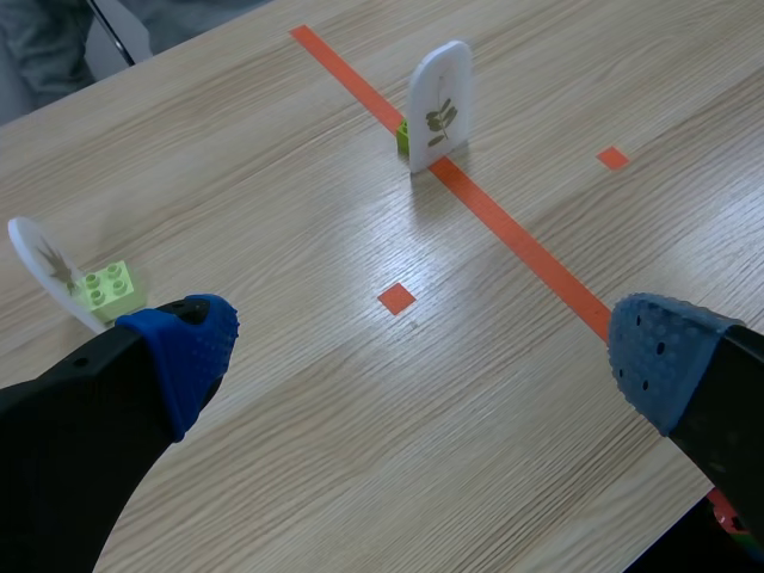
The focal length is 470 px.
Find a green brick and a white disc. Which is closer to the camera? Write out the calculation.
Green brick: at (110, 293), depth ≈ 33.7 cm
White disc: at (45, 262), depth ≈ 29.7 cm
Comparison: 29.7 < 33.7
Answer: white disc
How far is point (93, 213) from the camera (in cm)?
39.7
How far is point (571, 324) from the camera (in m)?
0.318
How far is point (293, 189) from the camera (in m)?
0.389
